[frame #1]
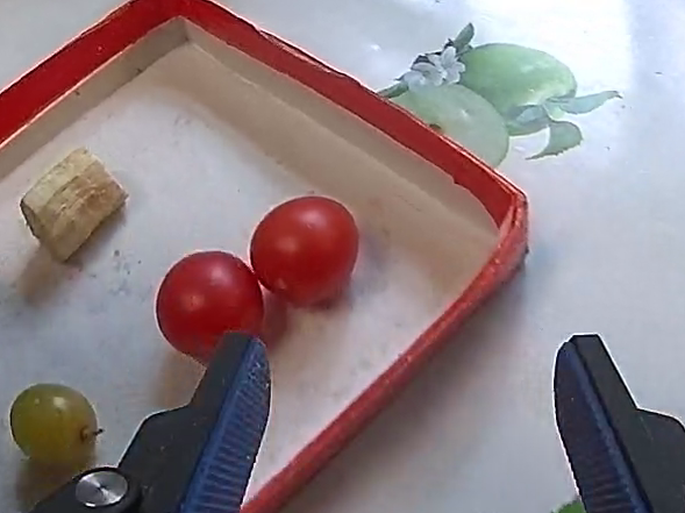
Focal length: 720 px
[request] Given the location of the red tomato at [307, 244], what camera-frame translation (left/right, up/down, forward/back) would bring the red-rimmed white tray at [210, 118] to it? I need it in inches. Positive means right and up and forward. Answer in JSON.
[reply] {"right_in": 2.0, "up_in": -1.6, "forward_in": -3.1}
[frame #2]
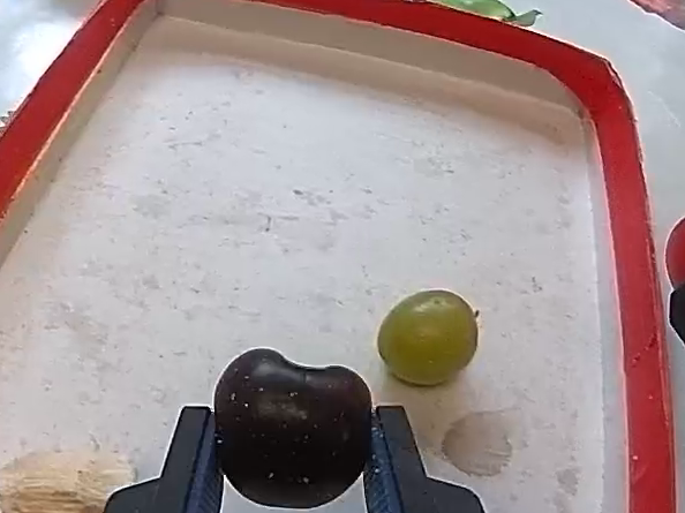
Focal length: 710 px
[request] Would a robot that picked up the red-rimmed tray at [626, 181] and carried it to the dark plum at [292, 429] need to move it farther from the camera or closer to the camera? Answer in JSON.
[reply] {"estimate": "closer"}
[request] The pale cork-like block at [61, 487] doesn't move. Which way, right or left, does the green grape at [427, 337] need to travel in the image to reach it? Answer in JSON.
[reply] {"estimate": "left"}
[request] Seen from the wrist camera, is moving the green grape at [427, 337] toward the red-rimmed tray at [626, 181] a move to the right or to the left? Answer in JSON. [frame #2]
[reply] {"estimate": "right"}
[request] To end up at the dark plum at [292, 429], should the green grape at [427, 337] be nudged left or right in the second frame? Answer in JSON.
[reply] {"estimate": "left"}
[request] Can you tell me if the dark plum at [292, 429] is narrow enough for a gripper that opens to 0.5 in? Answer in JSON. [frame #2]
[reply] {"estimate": false}
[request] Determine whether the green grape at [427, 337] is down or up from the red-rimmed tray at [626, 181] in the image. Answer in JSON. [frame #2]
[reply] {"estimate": "down"}
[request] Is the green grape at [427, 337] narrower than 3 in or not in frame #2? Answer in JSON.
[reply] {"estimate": true}
